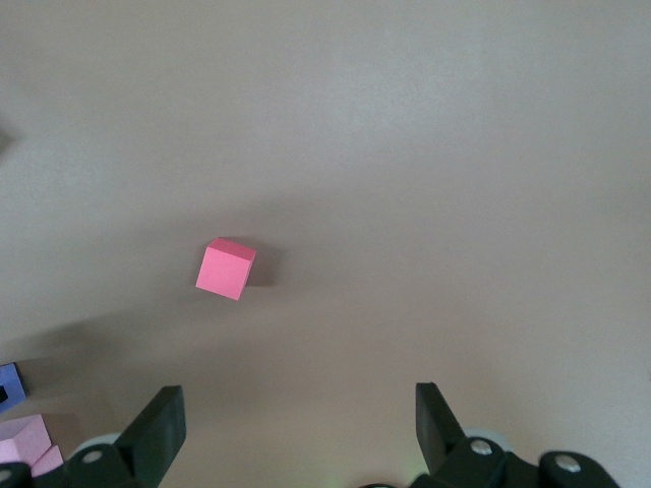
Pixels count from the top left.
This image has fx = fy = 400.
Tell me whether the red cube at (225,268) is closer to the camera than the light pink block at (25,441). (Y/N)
Y

